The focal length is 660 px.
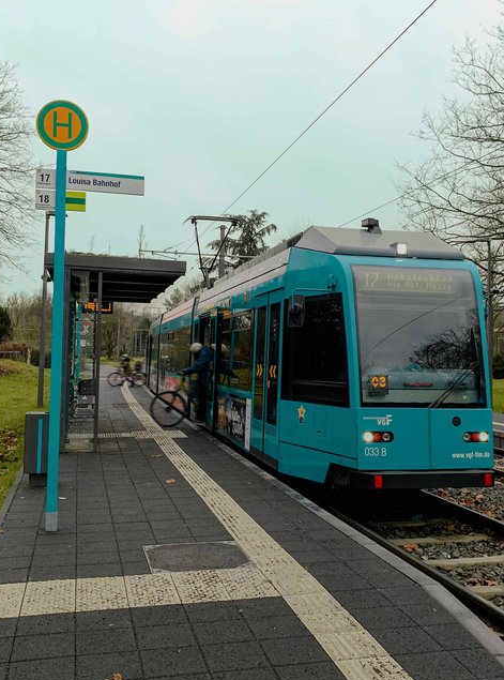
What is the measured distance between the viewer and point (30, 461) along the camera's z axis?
7.64 m

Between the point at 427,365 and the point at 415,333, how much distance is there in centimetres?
36

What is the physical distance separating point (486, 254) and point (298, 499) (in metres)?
16.4

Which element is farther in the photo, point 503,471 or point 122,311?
point 122,311

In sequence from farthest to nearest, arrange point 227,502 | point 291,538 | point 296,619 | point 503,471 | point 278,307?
point 503,471 > point 278,307 > point 227,502 > point 291,538 > point 296,619

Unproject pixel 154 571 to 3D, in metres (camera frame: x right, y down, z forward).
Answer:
(-0.71, 1.69, 4.86)

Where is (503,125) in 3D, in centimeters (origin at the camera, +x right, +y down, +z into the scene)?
(747, -636, 1968)

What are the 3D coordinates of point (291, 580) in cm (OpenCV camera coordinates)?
(28, 170, 470)

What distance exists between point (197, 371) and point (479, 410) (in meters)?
6.18

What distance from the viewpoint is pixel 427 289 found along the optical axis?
722 cm

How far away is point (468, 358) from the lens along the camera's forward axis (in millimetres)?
7148

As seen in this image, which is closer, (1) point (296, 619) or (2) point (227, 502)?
(1) point (296, 619)

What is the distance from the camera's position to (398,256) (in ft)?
24.5

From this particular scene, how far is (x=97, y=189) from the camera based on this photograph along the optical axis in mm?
6841

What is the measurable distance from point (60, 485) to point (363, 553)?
4.07m

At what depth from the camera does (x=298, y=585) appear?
462 cm

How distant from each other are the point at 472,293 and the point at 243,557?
13.0 feet

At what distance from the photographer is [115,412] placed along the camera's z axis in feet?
59.9

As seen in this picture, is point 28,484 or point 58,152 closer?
point 58,152

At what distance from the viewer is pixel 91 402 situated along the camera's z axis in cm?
1216

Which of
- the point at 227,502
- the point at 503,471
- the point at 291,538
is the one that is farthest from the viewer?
the point at 503,471

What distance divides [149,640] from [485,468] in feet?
14.8

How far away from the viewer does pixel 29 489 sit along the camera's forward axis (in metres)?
7.70
